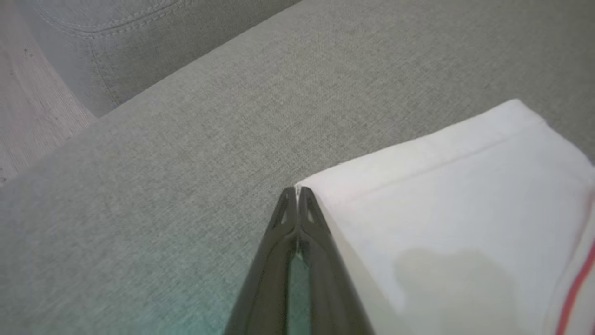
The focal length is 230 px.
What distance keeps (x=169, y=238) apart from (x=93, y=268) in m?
0.036

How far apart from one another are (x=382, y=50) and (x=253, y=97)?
86 millimetres

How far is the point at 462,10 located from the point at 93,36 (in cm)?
30.7

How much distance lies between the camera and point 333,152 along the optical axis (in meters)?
0.114

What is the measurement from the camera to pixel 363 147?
0.377 ft

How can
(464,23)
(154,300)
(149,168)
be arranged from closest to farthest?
(154,300) → (149,168) → (464,23)

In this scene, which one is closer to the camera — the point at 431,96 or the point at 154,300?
the point at 154,300

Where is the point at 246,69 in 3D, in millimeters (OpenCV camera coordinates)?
(-32, -67, 140)

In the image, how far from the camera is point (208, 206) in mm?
105

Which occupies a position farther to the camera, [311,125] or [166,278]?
[311,125]

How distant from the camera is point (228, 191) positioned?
0.107m

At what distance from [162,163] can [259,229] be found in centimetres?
6.1

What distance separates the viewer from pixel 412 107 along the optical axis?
0.124 meters

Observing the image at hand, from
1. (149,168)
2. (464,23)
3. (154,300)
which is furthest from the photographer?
(464,23)

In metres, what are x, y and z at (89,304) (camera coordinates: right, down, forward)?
(-0.088, 0.054, 0.090)

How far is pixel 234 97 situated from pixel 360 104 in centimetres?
7.1

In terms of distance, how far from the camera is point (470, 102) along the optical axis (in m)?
0.125

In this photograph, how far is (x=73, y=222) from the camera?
0.341 ft

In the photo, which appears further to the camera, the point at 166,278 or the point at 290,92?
the point at 290,92

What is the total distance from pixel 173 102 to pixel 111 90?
0.510 ft

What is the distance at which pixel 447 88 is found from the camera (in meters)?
0.129

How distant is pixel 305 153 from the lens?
0.114 meters

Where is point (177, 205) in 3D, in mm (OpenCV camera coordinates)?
(-56, 13, 105)
